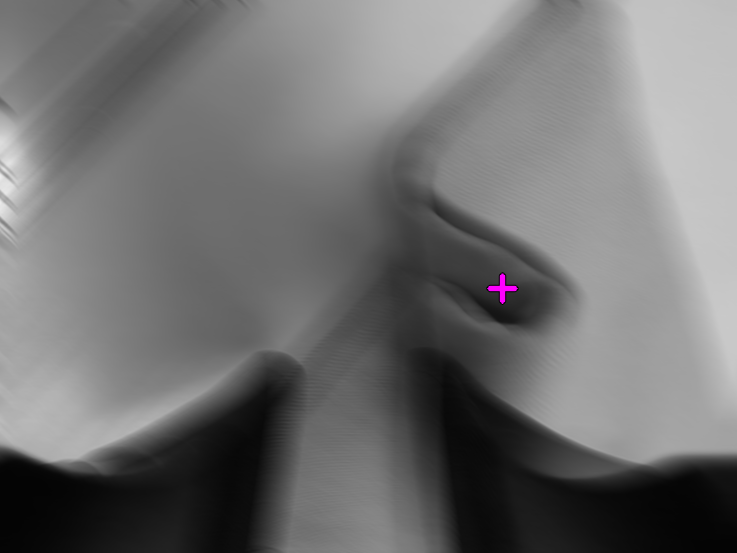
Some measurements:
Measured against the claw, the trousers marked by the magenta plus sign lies right.
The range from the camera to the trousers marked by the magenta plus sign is 6 in.
